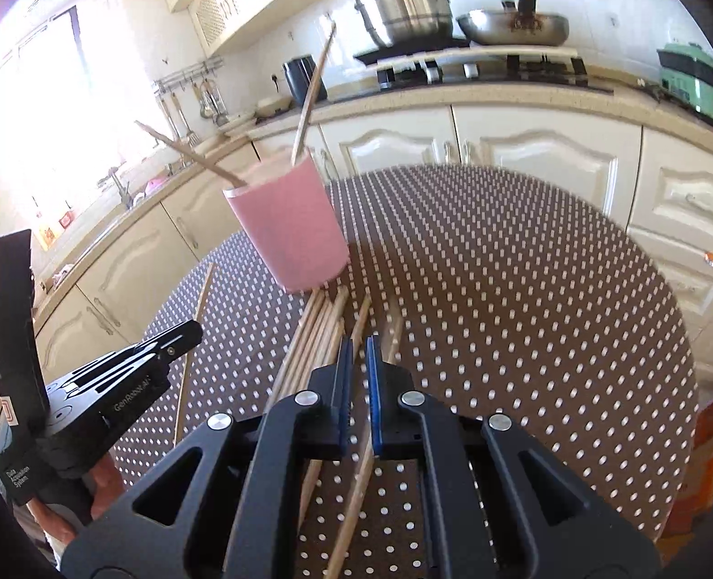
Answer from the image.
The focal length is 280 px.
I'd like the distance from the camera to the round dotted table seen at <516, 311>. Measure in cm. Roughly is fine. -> About 17 cm from the camera.
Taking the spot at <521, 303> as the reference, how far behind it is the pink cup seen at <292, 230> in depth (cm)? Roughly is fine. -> Roughly 4 cm.
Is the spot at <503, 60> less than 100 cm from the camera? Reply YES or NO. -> YES
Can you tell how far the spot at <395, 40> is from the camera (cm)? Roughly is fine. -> Estimated at 55 cm.
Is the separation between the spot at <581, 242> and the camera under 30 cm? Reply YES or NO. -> YES
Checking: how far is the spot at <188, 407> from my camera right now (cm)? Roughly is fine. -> It's roughly 20 cm from the lens.
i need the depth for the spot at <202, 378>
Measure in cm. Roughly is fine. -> That's 22 cm.
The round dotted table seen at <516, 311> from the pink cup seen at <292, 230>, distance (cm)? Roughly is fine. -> Best guess: 18 cm.
